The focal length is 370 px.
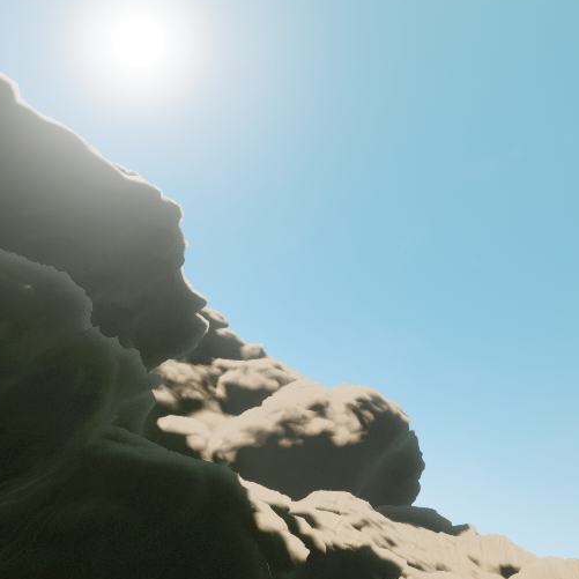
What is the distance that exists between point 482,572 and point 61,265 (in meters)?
66.0

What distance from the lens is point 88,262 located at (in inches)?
1352

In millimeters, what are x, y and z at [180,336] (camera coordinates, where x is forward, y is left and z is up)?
(53803, 16118, -6809)

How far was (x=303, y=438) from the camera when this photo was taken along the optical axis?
76.9 m

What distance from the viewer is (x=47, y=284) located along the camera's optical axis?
56.8ft

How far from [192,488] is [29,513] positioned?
25.0ft

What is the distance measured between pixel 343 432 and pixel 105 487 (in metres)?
65.6

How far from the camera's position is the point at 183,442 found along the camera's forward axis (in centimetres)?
7327

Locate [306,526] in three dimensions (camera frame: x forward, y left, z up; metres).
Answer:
(26.57, -1.03, -15.97)

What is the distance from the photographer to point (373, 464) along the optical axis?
8321cm

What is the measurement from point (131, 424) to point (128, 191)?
23.6m

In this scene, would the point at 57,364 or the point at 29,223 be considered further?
the point at 29,223

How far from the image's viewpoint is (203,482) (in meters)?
21.4

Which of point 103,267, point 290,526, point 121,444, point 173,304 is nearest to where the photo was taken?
point 121,444

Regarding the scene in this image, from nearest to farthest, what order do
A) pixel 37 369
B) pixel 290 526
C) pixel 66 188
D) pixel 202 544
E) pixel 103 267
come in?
pixel 37 369, pixel 202 544, pixel 290 526, pixel 66 188, pixel 103 267

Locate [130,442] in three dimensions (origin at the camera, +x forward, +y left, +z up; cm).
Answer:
(2346, 1020, -961)

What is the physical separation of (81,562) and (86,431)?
17.5 ft

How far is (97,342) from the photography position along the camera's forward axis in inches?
741

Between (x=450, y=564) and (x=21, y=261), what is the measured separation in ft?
214

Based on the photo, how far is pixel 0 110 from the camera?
103 feet

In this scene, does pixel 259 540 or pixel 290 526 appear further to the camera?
pixel 290 526

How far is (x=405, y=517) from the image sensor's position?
7053 centimetres

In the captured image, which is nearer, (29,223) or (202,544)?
(202,544)
